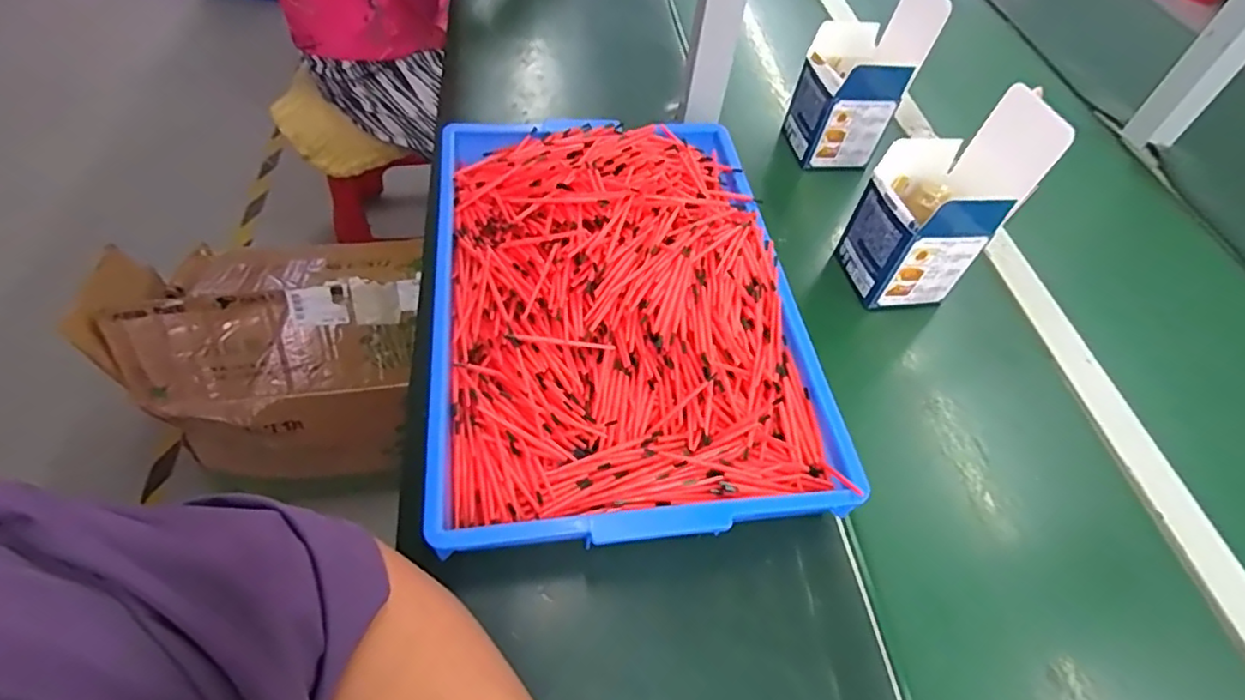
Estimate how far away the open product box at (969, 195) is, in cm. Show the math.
Edge pixels: (1039, 88), (862, 301)
Actual size ~ 24.6 cm
Apparent size = sqrt((1039 - 862)**2 + (301 - 88)**2) = 277 px
Focal length ~ 620 px
Depth = focal length * actual size / apparent size = 620 * 24.6 / 277 = 55.1 cm
